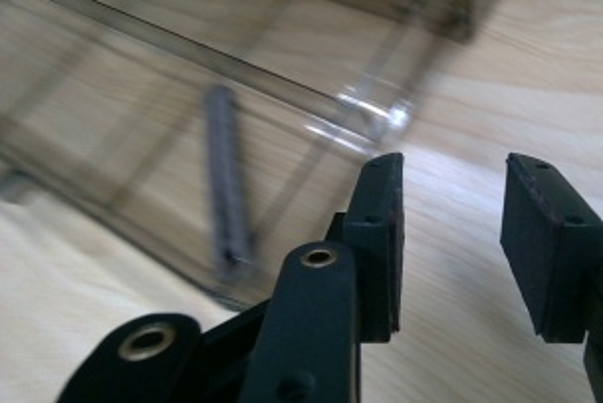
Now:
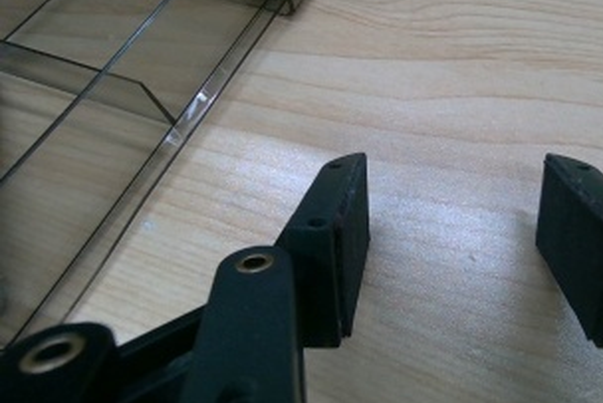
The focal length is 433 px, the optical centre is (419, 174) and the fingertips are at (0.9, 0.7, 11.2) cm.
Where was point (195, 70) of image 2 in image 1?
[386, 89]
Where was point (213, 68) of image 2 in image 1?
[399, 88]
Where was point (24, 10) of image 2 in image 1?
[242, 27]
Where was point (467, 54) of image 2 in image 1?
out of view
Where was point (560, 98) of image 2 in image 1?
out of view
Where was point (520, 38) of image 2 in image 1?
out of view
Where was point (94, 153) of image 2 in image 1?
[314, 159]
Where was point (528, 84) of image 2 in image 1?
out of view
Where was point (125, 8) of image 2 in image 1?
[326, 29]
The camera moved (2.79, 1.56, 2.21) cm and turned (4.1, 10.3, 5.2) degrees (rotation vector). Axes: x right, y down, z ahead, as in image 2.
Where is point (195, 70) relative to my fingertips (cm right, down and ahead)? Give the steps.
Match in image 1: (386, 89)
Lens distortion: small
Without the rotation = (386, 89) rotated by (-4.1, -10.3, -5.2) degrees = (300, 126)
Parallax in x = 300 − 195 = 105 px
Pixels from centre = 300 − 419 = -119 px
Depth = (focal length × move right − pixels from centre × move ahead) / parallax = (433 × 2.79 − (-119) × 2.21) / 105 = (1208.07 − (-262.99)) / 105 = 1471.06 / 105 = 14.0 cm
Right of the camera = (x − centre x) × depth / focal length = (195 − 419) × 14.0 / 433 = -7.2 cm
Down from the camera = (y − centre y) × depth / focal length = (70 − 174) × 14.0 / 433 = -3.4 cm
Offset = (right, down, depth) − fingertips = (-7.2, -3.4, 14.0) − (0.9, 0.7, 11.2) = (-8.1, -4.1, 2.8) cm
Between the fingers? no
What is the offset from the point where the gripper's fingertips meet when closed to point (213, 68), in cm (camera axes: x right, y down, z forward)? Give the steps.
Match in image 1: (399, 88)
Lens distortion: small
Without the rotation = (399, 88) rotated by (-4.1, -10.3, -5.2) degrees = (314, 124)
Parallax in x = 314 − 213 = 101 px
Pixels from centre = 314 − 419 = -105 px
Depth = (focal length × move right − pixels from centre × move ahead) / parallax = (433 × 2.79 − (-105) × 2.21) / 101 = (1208.07 − (-232.05)) / 101 = 1440.12 / 101 = 14.3 cm
Right of the camera = (x − centre x) × depth / focal length = (213 − 419) × 14.3 / 433 = -6.8 cm
Down from the camera = (y − centre y) × depth / focal length = (68 − 174) × 14.3 / 433 = -3.5 cm
Offset = (right, down, depth) − fingertips = (-6.8, -3.5, 14.3) − (0.9, 0.7, 11.2) = (-7.7, -4.2, 3.1) cm
Between the fingers? no
